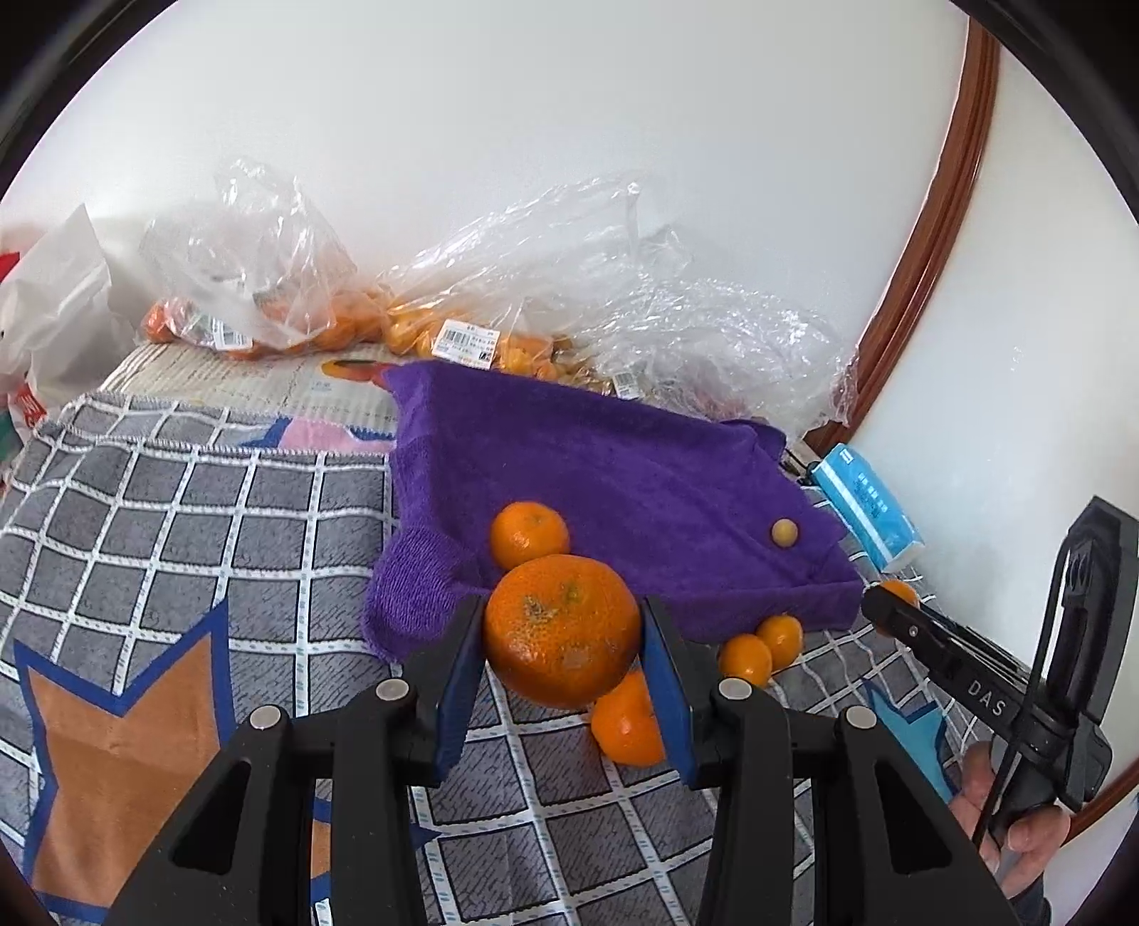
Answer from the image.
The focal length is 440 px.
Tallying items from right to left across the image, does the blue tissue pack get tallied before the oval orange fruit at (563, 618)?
yes
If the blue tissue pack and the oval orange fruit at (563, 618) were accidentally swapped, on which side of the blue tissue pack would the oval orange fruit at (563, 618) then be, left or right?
right
